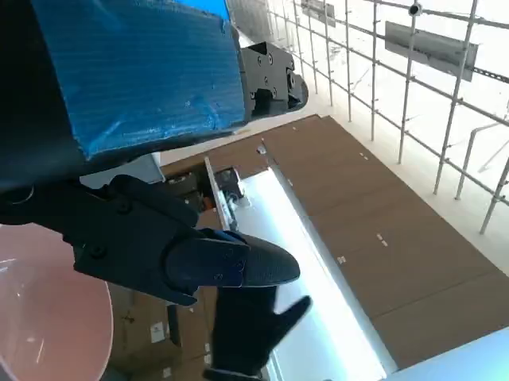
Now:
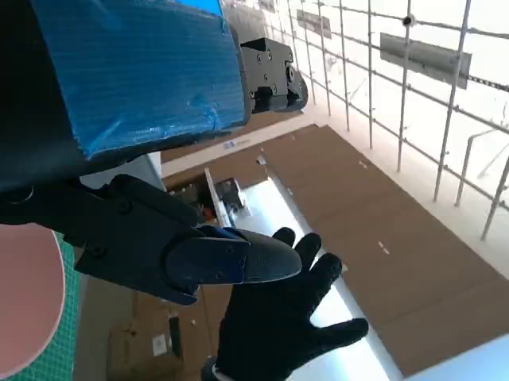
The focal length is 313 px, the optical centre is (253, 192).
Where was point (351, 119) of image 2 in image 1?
[353, 110]
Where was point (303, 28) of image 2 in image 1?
[307, 15]
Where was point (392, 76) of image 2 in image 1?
[396, 67]
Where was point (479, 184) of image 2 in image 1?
[480, 178]
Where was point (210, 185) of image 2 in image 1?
[209, 174]
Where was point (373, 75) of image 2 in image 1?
[377, 65]
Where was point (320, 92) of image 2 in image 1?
[323, 82]
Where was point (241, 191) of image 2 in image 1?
[241, 181]
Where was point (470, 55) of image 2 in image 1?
[477, 46]
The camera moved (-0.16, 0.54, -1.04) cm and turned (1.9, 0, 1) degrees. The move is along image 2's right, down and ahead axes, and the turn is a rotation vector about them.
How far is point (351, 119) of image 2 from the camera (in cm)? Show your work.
In image 1: (353, 110)
Lens distortion: small
With the camera's turn undone = (353, 110) rotated by (-1.9, 0, -1) degrees = (351, 119)
Parallax in x = 351 - 351 = 0 px, too small to triangulate
Depth ≈ 398.8 cm
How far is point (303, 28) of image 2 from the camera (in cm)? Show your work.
In image 1: (307, 15)
Lens distortion: small
With the camera's turn undone = (307, 15) rotated by (-1.9, 0, -1) degrees = (303, 28)
Parallax in x = 303 - 303 = 0 px, too small to triangulate
Depth ≈ 430.4 cm
